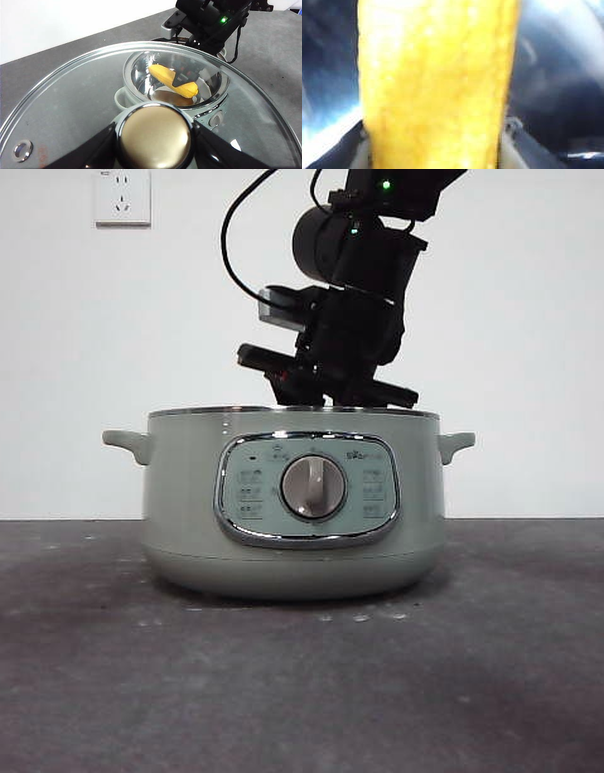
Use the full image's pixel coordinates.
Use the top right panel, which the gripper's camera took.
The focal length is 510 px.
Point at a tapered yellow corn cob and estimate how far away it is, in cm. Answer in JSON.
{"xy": [437, 47], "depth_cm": 10.8}
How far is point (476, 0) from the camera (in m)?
0.108
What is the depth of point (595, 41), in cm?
18.9
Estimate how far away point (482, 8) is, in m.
0.108
